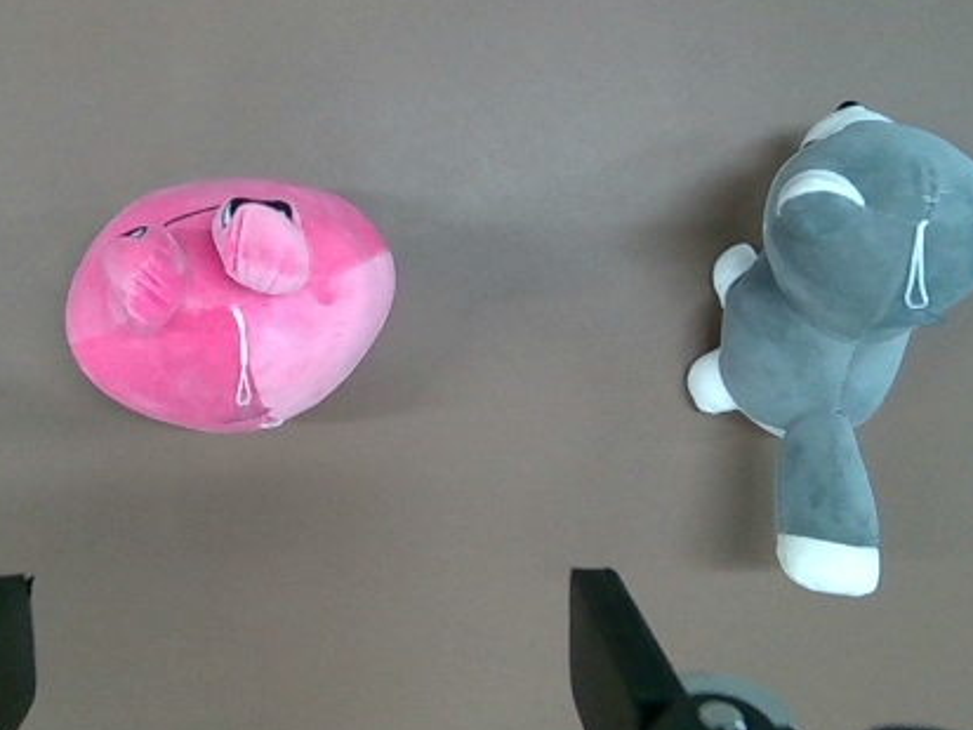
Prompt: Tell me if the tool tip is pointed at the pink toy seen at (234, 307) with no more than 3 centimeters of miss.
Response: No

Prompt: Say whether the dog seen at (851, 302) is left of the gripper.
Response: No

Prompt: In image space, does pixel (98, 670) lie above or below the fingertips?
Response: Below

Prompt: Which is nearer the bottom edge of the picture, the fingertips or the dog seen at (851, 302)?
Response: The fingertips

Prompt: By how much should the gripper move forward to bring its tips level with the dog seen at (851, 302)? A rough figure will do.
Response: About 32 centimeters

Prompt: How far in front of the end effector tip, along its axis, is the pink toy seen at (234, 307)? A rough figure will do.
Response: About 30 centimeters

